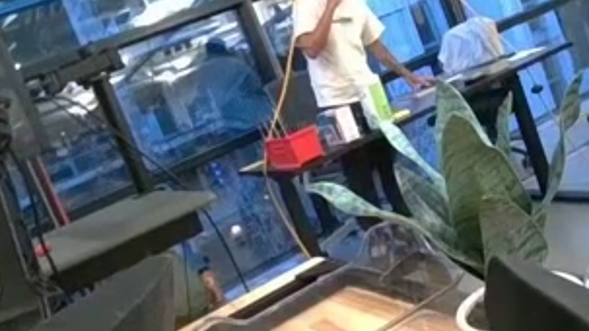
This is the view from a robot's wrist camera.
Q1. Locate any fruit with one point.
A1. not found

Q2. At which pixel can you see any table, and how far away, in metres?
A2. 518,63, 2.9 metres

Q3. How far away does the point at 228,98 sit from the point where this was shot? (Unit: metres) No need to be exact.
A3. 3.8

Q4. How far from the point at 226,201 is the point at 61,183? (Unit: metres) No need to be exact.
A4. 1.0

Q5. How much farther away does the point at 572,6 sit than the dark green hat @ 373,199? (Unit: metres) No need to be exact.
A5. no dark green hat in view

